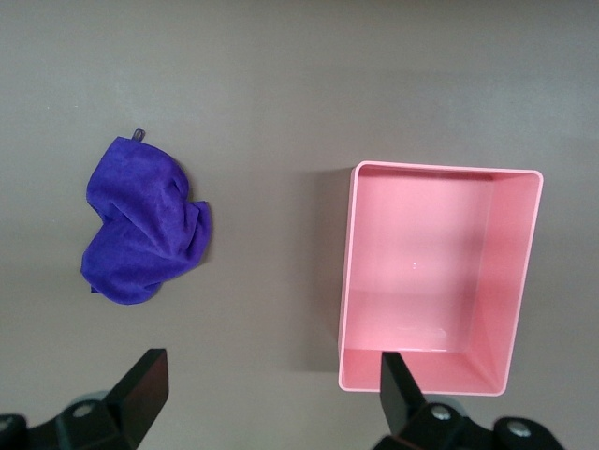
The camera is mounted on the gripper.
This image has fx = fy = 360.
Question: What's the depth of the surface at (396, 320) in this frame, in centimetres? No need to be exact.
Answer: 59 centimetres

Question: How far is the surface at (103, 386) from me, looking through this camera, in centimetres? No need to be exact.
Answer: 62 centimetres

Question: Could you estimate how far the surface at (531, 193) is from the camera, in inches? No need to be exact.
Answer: 19 inches

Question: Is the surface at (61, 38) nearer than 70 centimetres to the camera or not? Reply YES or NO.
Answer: YES

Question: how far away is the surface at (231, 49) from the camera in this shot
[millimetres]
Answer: 518 millimetres

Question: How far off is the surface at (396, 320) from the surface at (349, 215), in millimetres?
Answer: 200 millimetres

